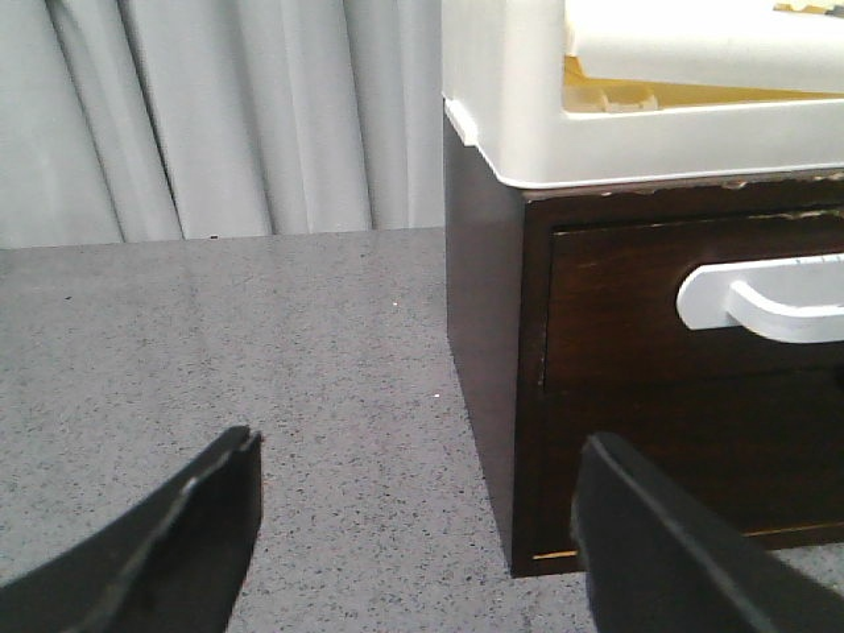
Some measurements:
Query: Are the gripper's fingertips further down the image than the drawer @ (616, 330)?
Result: Yes.
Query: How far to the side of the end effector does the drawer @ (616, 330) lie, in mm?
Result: Something like 87 millimetres to the right.
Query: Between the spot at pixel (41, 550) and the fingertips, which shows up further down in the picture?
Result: The spot at pixel (41, 550) is further down in the picture.
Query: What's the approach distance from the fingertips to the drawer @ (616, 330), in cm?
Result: Around 16.0 centimetres to go.
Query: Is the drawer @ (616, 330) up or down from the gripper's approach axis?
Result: Move down.
